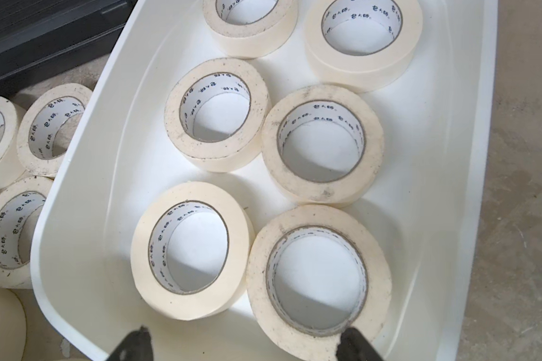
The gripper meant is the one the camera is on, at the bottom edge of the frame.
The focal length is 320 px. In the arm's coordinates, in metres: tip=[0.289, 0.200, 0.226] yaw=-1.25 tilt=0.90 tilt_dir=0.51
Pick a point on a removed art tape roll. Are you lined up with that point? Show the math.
Removed art tape roll: at (310, 342)
Going straight down, the gripper lands at: (292, 329)
Error right in the picture ≈ 0.014 m
Error up in the picture ≈ -0.009 m
Picture right, in the arm's axes = (cos(yaw), sin(yaw)) = (cos(-1.25), sin(-1.25)) = (0.315, -0.949)
Picture up, in the arm's axes = (-sin(yaw), cos(yaw)) = (0.949, 0.315)
Move = error right × picture right + error up × picture up = 0.014 × (0.315, -0.949) + (-0.009) × (0.949, 0.315) = (-0.004, -0.016) m
New position = tip + move = (0.289, 0.200) + (-0.004, -0.016) = (0.285, 0.184) m
Length of the move = √((-0.004)² + (-0.016)²) = 0.016 m
Lined up (within 0.02 m)? 0.016 < 0.02, so yes
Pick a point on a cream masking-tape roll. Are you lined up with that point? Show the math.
Cream masking-tape roll: at (363, 21)
Going straight down, the gripper lands at: (292, 329)
Error right in the picture ≈ 0.099 m
Error up in the picture ≈ 0.307 m
Picture right, in the arm's axes = (cos(yaw), sin(yaw)) = (cos(-1.25), sin(-1.25)) = (0.315, -0.949)
Picture up, in the arm's axes = (-sin(yaw), cos(yaw)) = (0.949, 0.315)
Move = error right × picture right + error up × picture up = 0.099 × (0.315, -0.949) + 0.307 × (0.949, 0.315) = (0.323, 0.003) m
New position = tip + move = (0.289, 0.200) + (0.323, 0.003) = (0.612, 0.203) m
Length of the move = √(0.323² + 0.003²) = 0.323 m
Lined up (within 0.02 m)? 0.323 ≥ 0.02, so no
